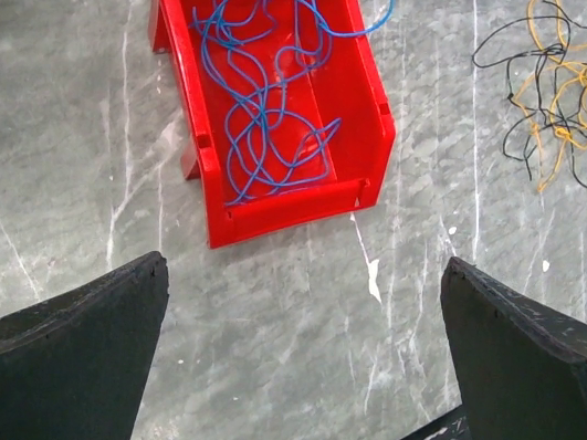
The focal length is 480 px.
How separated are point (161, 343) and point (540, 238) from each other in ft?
1.099

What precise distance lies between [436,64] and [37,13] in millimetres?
303

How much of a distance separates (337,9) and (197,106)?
0.381ft

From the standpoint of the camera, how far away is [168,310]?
0.315m

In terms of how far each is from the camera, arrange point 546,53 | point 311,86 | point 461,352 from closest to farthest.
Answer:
1. point 461,352
2. point 311,86
3. point 546,53

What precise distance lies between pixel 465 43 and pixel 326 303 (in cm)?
26.6

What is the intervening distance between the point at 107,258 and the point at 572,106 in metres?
0.442

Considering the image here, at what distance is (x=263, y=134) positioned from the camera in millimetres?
330

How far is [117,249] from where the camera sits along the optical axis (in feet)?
1.014

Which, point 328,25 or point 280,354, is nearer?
point 328,25

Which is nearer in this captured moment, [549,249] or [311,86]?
[311,86]

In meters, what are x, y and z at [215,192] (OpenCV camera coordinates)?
(-0.043, -0.015, 0.265)

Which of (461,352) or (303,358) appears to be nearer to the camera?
(461,352)

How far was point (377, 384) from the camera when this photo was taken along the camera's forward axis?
1.171 ft

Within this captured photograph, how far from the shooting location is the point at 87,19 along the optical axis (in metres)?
0.317

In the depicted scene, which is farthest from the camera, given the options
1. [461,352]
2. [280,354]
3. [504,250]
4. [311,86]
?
[504,250]

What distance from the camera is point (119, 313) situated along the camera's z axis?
116 mm

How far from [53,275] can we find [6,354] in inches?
9.50

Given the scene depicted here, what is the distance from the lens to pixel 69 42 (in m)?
0.312

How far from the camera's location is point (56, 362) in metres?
0.090

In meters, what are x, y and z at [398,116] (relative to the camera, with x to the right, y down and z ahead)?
(0.087, -0.085, 0.387)

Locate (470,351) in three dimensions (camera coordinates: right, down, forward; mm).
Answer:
(44, 33, 117)

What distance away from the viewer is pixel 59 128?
305 mm
